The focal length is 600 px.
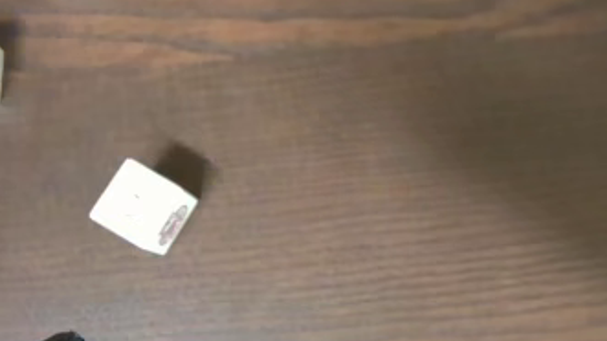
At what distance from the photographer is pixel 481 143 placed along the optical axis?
11.42 inches

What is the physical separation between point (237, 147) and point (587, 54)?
188mm

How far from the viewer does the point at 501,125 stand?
0.956 ft

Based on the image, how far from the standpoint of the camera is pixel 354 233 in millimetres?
286

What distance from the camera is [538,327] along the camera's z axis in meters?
0.267

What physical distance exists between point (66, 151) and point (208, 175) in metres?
0.072

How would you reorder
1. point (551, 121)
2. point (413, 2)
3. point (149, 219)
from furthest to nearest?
point (413, 2) > point (551, 121) > point (149, 219)

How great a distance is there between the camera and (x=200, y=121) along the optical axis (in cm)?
30.7

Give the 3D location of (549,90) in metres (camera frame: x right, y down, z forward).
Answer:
(0.127, -0.041, 0.293)

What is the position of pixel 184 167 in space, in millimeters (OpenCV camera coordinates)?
(-57, -2, 302)

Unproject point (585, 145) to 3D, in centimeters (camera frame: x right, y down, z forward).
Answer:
(14.2, -1.2, 28.5)

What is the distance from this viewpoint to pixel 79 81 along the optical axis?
0.318 meters

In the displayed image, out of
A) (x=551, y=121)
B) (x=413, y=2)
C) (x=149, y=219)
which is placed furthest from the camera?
(x=413, y=2)

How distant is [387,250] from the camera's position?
28.3cm

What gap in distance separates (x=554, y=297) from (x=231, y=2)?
0.728 feet

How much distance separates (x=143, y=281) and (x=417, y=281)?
128 mm

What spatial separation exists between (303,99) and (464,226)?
0.102m

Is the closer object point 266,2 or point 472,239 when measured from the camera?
point 472,239

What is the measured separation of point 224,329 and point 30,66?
6.65 inches

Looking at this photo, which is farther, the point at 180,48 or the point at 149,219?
the point at 180,48

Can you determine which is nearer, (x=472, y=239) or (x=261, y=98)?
(x=472, y=239)

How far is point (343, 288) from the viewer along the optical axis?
11.03 inches

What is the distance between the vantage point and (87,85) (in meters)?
0.317
